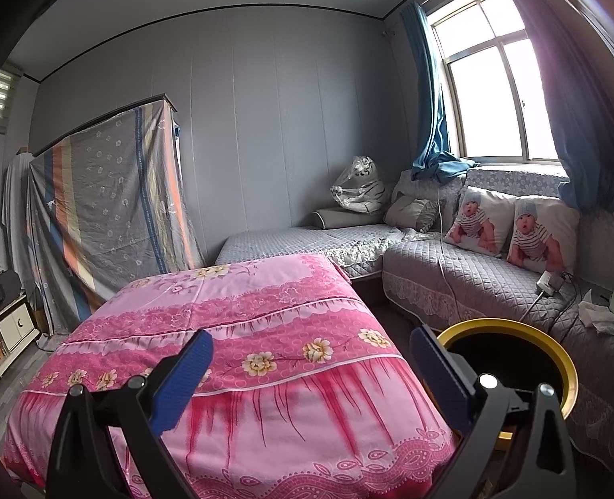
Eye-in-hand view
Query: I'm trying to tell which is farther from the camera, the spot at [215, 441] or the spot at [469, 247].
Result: The spot at [469, 247].
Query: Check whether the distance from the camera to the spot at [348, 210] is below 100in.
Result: Yes.
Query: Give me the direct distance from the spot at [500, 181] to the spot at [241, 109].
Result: About 81.7in.
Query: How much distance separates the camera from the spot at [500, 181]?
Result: About 43.7in.
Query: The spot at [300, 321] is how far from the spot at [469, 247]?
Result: About 44.3in.
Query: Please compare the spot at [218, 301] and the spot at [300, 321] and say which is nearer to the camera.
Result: The spot at [300, 321].
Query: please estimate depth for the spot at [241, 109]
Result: About 73.6in.
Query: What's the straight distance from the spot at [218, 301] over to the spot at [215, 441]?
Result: About 14.6in.
